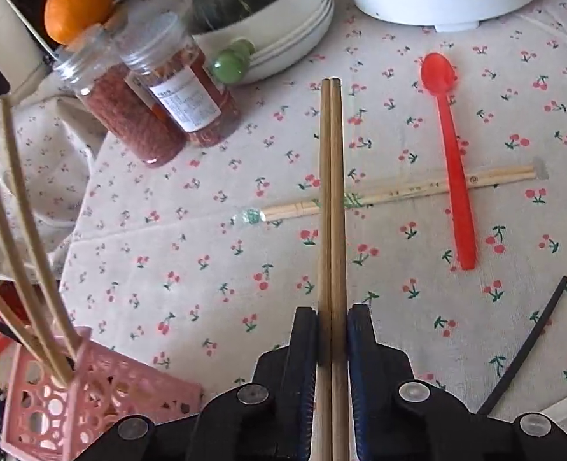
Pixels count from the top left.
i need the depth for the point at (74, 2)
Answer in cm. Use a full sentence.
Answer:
From the lens, the point at (74, 2) is about 31.4 cm away.
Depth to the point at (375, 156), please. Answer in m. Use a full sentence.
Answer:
The distance from the camera to the point at (375, 156) is 0.268 m.
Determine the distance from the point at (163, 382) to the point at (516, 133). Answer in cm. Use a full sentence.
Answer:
The distance separating the point at (163, 382) and the point at (516, 133) is roughly 27.4 cm.
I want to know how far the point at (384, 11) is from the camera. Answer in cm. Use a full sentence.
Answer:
The point at (384, 11) has a depth from the camera of 31.2 cm.
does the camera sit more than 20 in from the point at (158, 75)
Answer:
No
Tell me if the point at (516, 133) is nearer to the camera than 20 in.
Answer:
Yes
